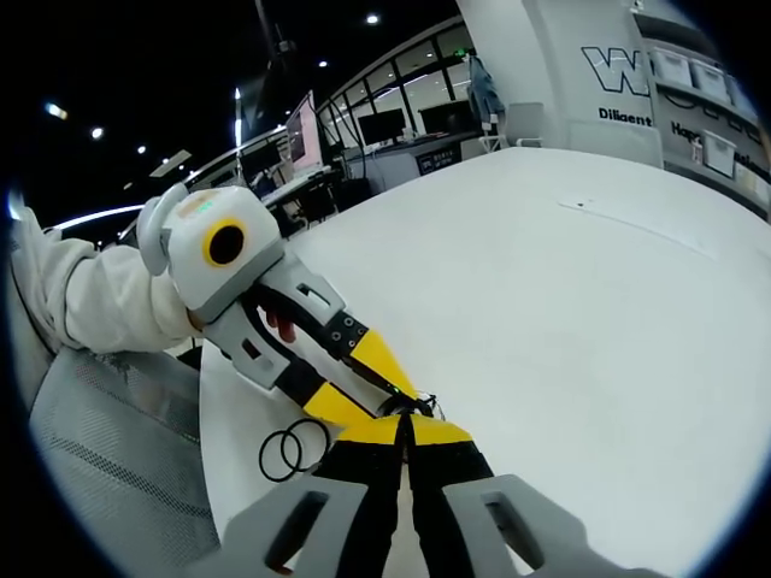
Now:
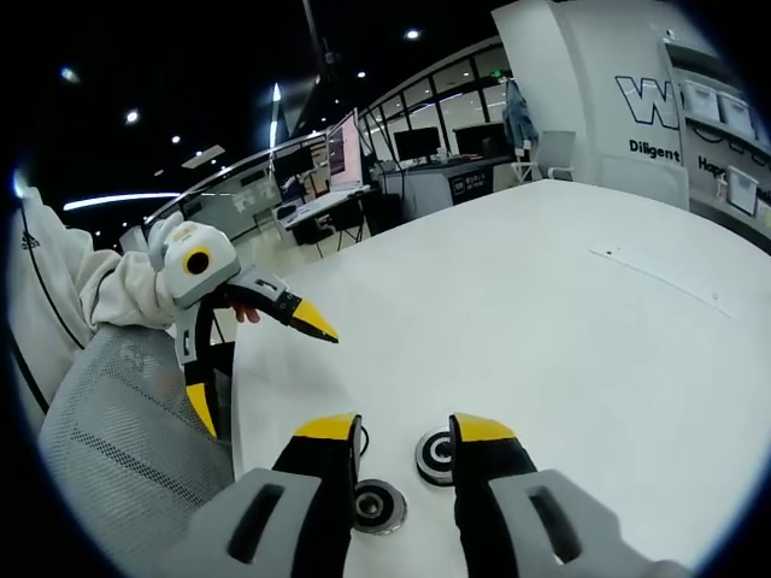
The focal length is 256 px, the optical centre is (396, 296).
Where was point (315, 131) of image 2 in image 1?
[280, 125]
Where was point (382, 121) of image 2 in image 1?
[347, 108]
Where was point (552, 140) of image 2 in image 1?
[519, 112]
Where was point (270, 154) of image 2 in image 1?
[237, 153]
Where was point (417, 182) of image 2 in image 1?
[384, 164]
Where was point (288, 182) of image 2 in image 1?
[257, 178]
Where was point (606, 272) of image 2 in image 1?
[583, 222]
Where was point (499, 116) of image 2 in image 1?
[464, 93]
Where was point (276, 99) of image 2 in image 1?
[237, 97]
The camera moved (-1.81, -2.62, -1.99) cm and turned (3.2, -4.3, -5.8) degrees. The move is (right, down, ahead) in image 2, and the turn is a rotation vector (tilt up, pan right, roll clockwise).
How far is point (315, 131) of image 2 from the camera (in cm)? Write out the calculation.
In image 1: (280, 125)
Lens distortion: too large to triangulate
Depth ≈ 424.1 cm
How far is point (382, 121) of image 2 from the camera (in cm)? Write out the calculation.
In image 1: (347, 108)
Lens distortion: too large to triangulate
Depth ≈ 410.6 cm
